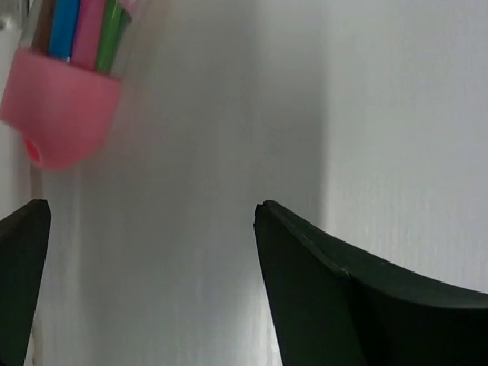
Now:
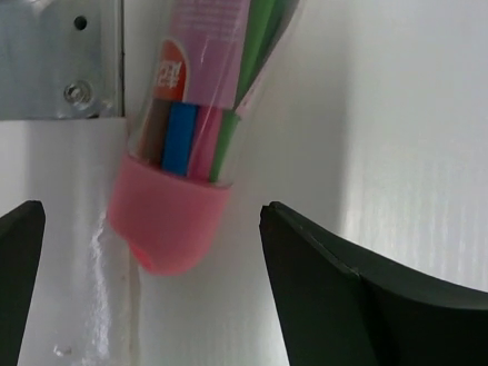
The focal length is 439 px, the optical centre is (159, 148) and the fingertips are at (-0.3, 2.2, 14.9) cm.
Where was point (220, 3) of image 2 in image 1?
out of view
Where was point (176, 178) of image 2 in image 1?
[62, 65]
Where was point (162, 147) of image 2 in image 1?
[49, 34]
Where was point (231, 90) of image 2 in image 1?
out of view
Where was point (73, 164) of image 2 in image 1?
out of view
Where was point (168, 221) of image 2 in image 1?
[55, 108]
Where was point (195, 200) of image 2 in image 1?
[81, 87]
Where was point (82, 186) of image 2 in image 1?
out of view
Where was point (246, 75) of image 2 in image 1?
out of view
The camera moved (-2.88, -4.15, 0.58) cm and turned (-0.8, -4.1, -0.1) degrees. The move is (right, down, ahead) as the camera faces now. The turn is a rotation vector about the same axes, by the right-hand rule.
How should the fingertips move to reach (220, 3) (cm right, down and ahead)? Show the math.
Match in image 1: out of view, so can't triangulate
Depth by eye ≈ 13.9 cm
Right of the camera = (x − centre x) × depth / focal length = (220 − 159) × 13.9 / 439 = 1.9 cm
Down from the camera = (y − centre y) × depth / focal length = (3 − 148) × 13.9 / 439 = -4.6 cm
From the fingertips = (right, down, depth) − fingertips = (1.9, -4.6, 13.9) − (-0.3, 2.2, 14.9) = (2.2, -6.8, -1.0) cm
Between the fingers? no
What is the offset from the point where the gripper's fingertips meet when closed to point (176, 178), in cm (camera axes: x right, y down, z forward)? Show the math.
Match in image 1: (62, 65)
Lens distortion: small
With the camera's turn undone = (62, 65) rotated by (0.8, 4.1, 0.1) degrees = (94, 60)
Shift in y = 60 − 178 = -118 px
Pixels from centre = 60 − 148 = -88 px
Depth = (focal length × move down − pixels from centre × move ahead) / shift = (439 × (-4.15) − (-88) × 0.58) / (-118) = (-1821.85 − (-51.04)) / (-118) = -1770.81 / (-118) = 15.0 cm
Right of the camera = (x − centre x) × depth / focal length = (176 − 159) × 15.0 / 439 = 0.6 cm
Down from the camera = (y − centre y) × depth / focal length = (178 − 148) × 15.0 / 439 = 1.0 cm
From the fingertips = (right, down, depth) − fingertips = (0.6, 1.0, 15.0) − (-0.3, 2.2, 14.9) = (0.9, -1.2, 0.1) cm
Between the fingers? maybe
